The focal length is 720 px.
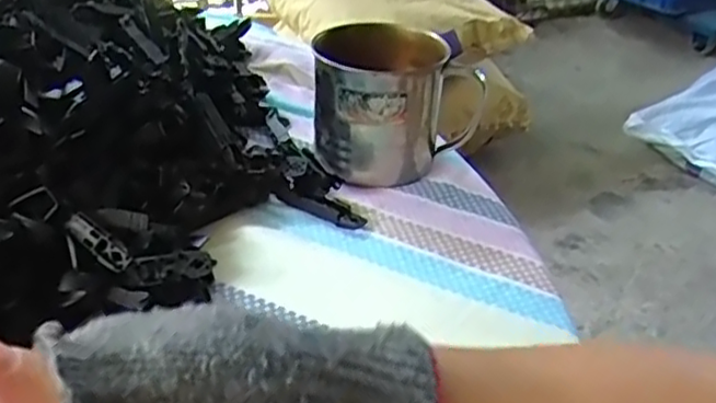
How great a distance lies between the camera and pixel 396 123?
48.0 cm

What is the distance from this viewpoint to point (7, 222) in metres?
0.363

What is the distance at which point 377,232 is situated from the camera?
1.497 ft

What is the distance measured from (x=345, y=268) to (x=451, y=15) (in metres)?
1.480

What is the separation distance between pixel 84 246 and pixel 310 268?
0.412 feet

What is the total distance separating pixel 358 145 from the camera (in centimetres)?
49.9

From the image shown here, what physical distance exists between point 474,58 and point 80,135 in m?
1.587

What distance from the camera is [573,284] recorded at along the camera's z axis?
1711 millimetres

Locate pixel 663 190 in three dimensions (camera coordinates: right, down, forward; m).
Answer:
(0.883, -0.033, 2.068)

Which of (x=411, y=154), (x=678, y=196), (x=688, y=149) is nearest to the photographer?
(x=411, y=154)

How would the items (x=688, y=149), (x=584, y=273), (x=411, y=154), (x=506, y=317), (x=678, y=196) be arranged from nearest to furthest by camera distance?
(x=506, y=317), (x=411, y=154), (x=584, y=273), (x=678, y=196), (x=688, y=149)

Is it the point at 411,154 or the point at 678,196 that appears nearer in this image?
the point at 411,154

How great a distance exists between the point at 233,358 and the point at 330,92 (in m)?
0.318

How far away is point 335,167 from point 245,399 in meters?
0.335

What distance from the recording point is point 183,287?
38.6cm

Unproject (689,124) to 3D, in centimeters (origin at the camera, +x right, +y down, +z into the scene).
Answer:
(101.9, -23.7, 220.5)

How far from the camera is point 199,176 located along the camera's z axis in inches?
18.13

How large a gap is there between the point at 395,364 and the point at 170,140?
0.288 m

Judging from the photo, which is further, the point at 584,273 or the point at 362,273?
the point at 584,273

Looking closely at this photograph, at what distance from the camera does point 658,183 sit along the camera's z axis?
2.135m

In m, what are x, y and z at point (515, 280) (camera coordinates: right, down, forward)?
(0.092, 0.047, 0.421)

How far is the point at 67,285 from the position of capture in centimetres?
37.6

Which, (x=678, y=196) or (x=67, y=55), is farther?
(x=678, y=196)
